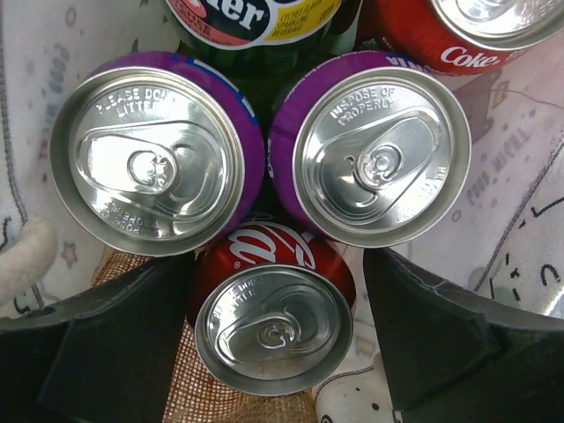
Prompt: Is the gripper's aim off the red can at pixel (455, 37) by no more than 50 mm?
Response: no

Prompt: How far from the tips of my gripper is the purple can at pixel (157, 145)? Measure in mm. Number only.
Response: 74

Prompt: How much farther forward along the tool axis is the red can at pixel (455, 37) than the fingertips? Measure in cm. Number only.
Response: 1.4

